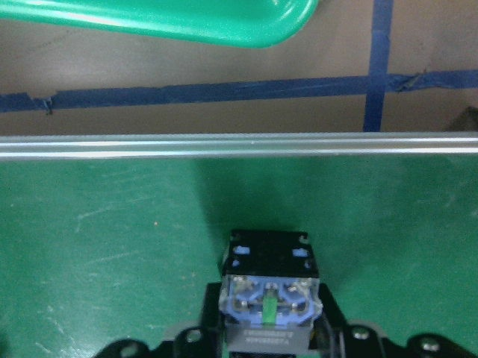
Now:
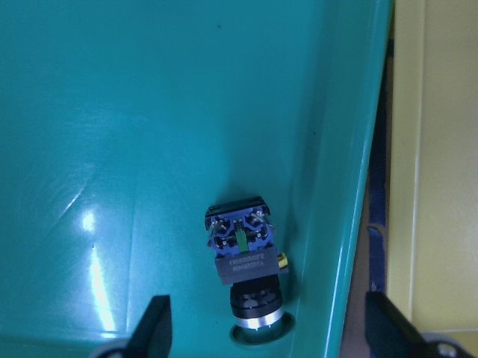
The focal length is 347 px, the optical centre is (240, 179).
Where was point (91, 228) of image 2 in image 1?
out of view
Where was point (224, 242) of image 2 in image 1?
moved
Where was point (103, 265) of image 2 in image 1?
out of view
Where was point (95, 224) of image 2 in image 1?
out of view
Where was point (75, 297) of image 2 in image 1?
out of view
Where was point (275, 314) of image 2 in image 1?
out of view
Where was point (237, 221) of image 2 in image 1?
moved
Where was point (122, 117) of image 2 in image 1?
out of view
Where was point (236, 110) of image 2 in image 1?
out of view
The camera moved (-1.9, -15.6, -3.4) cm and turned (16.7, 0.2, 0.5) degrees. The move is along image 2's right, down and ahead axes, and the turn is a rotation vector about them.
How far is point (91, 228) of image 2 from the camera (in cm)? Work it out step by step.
Same point in image 1: out of view, so can't triangulate
Depth by eye ≈ 20.9 cm
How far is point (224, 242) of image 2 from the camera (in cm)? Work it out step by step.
Same point in image 1: it moved, so can't triangulate
Depth by eye ≈ 18.4 cm
